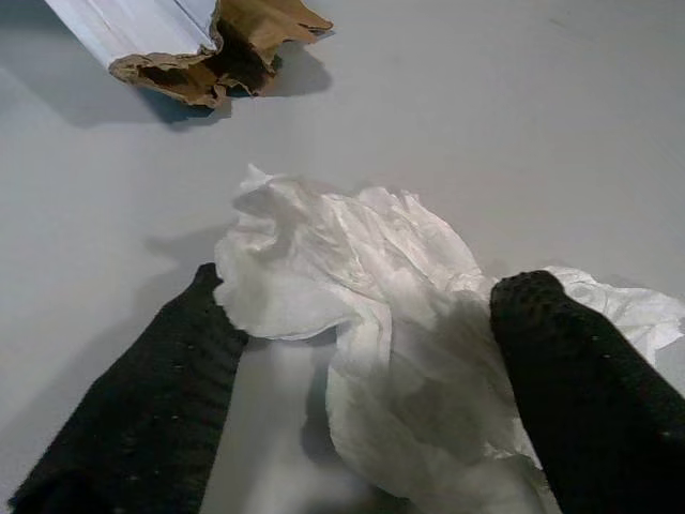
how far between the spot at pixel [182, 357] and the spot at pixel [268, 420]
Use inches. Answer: 1.4 in.
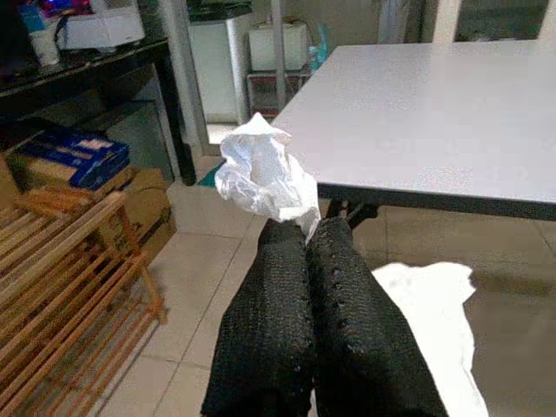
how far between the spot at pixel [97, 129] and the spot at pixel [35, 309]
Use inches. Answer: 27.5 in.
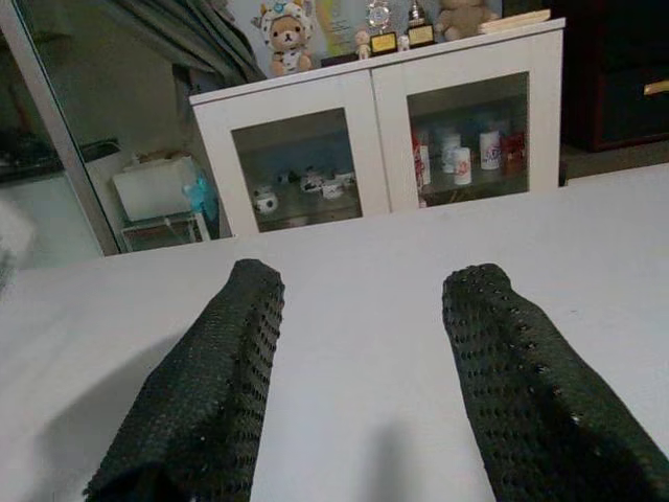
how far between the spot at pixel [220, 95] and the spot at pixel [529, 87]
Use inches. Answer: 24.2 in.
